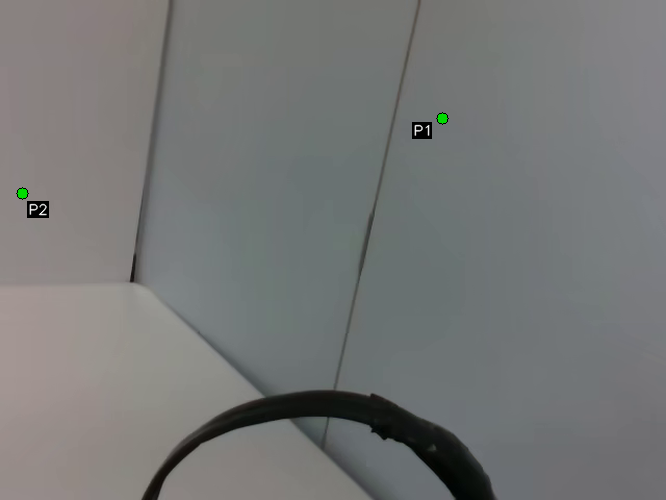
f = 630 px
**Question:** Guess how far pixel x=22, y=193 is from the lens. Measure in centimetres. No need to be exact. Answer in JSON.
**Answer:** {"value_cm": 68}

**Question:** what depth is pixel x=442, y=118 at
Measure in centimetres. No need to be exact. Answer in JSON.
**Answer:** {"value_cm": 43}

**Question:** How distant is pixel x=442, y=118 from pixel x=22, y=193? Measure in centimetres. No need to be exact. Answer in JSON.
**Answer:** {"value_cm": 48}

